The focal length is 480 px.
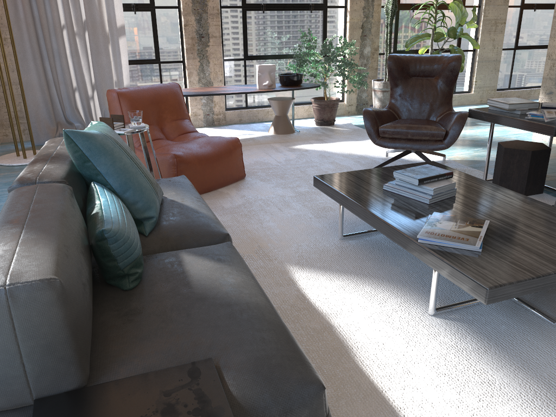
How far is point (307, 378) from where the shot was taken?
1.21 m

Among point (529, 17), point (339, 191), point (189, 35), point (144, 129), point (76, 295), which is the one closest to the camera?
point (76, 295)

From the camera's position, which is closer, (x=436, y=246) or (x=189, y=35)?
(x=436, y=246)

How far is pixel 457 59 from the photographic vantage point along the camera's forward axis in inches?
164

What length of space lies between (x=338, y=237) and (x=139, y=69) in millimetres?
4084

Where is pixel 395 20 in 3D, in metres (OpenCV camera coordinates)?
(1.66, -2.66, 6.80)

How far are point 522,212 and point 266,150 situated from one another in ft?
9.65

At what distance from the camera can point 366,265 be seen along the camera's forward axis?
2.52m

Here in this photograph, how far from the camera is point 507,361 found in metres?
1.79

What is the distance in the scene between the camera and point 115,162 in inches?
78.1

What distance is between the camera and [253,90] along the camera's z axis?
17.4 ft

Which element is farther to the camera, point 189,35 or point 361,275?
point 189,35

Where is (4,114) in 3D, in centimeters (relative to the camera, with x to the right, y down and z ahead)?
(-310, -106, 545)

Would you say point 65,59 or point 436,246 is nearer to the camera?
point 436,246

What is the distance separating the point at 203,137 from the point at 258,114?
8.52 feet

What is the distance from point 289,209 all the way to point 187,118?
145cm

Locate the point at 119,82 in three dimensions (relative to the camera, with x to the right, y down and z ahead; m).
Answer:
(-1.82, -1.45, 5.53)

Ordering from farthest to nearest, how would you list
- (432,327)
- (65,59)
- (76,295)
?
(65,59), (432,327), (76,295)

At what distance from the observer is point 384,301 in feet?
7.18

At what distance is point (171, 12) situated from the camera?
18.9 ft

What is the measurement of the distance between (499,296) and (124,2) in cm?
534

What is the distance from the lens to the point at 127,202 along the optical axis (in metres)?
2.01

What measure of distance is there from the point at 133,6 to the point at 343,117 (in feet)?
9.97
